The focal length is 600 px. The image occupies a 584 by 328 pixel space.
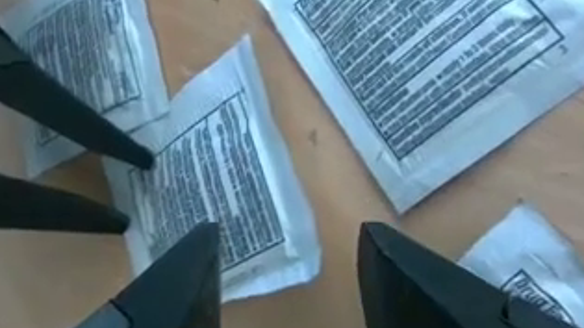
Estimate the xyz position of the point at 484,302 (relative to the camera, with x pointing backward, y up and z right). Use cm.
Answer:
(-7.8, -1.7, 2.4)

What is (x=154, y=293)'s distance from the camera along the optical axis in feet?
0.250

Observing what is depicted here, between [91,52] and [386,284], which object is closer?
[386,284]

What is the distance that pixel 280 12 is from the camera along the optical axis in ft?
0.425

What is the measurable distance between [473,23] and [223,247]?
68mm

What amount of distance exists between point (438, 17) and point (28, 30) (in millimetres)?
120

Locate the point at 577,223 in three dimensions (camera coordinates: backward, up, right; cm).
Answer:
(-10.0, -0.9, 4.5)

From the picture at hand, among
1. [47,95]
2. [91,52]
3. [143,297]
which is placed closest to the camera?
[143,297]

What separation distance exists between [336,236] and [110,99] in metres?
0.071

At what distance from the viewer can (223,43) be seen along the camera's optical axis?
13.8cm

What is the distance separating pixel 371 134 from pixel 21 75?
7.8cm

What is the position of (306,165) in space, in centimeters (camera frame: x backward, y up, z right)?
(-12.4, 0.0, 0.3)

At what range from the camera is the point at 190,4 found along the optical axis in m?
0.143

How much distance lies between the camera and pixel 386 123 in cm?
11.5

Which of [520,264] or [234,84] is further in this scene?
[234,84]

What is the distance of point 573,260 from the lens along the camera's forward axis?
9.8cm

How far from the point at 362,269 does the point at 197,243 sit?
3.1 centimetres

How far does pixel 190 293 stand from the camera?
7.7cm

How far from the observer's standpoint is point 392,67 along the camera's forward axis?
115 millimetres

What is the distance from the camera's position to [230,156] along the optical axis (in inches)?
5.23

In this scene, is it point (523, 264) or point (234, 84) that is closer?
point (523, 264)

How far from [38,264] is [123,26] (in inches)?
2.79

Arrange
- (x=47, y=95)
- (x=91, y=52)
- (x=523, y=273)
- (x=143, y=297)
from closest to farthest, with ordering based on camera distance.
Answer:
1. (x=143, y=297)
2. (x=523, y=273)
3. (x=47, y=95)
4. (x=91, y=52)
